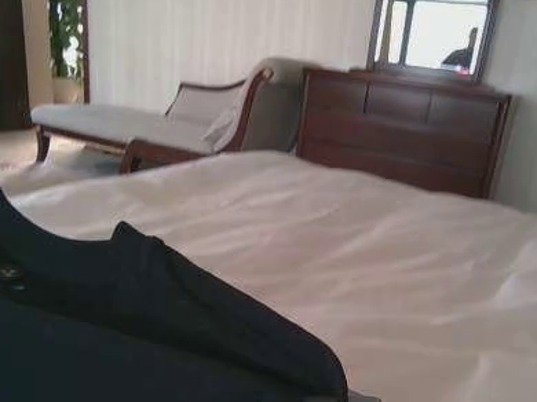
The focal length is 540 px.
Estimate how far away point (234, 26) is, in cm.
359.9
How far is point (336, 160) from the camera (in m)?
3.09
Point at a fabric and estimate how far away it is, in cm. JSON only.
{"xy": [489, 318], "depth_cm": 71.5}
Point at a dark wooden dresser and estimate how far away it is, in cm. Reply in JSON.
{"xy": [427, 134], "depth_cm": 284.8}
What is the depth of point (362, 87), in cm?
292.5
